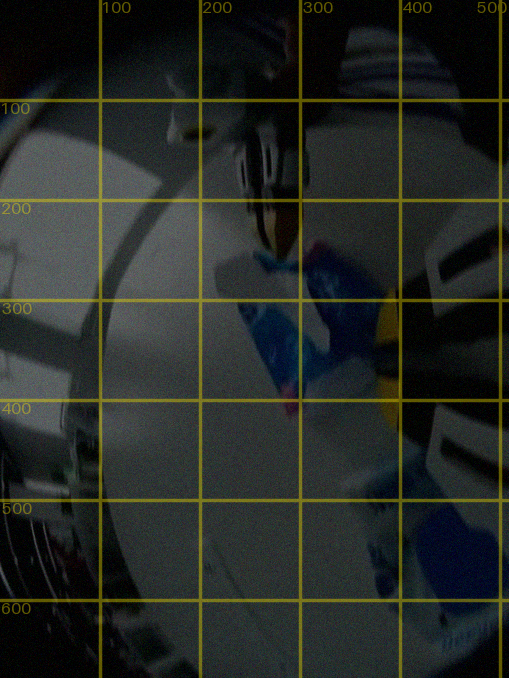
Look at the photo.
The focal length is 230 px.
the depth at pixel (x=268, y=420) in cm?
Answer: 19.5 cm
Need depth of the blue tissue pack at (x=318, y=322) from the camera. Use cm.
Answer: 12.7 cm
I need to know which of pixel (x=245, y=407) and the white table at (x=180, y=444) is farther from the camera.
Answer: The white table at (x=180, y=444)
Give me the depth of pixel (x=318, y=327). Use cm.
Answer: 12.6 cm
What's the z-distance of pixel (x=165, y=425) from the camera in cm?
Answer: 30.0 cm
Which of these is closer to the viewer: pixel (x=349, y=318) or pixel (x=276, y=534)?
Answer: Pixel (x=349, y=318)
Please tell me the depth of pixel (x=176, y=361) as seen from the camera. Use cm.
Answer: 31.3 cm
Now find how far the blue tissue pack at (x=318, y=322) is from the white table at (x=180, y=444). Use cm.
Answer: 25.0 cm
